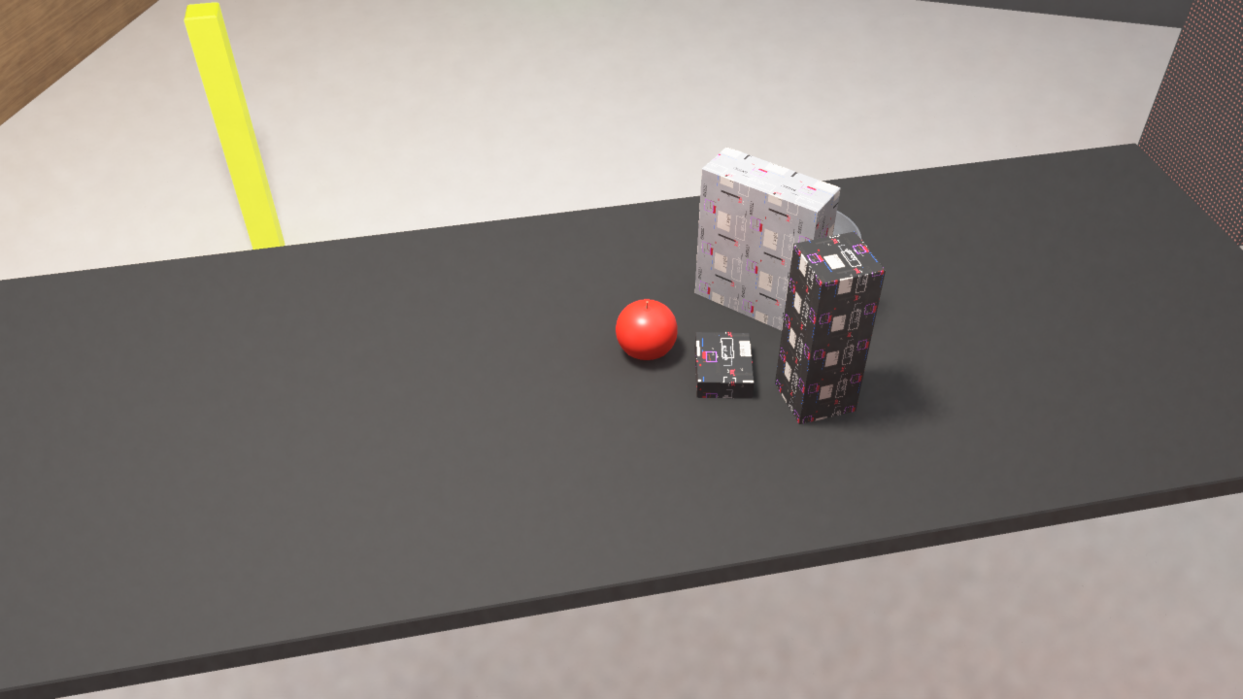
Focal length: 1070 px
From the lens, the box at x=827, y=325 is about 1.1 metres away.
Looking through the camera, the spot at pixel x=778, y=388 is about 1.3 metres away.
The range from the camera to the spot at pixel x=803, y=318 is 1.1 metres.
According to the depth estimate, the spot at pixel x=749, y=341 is 1.3 metres from the camera.
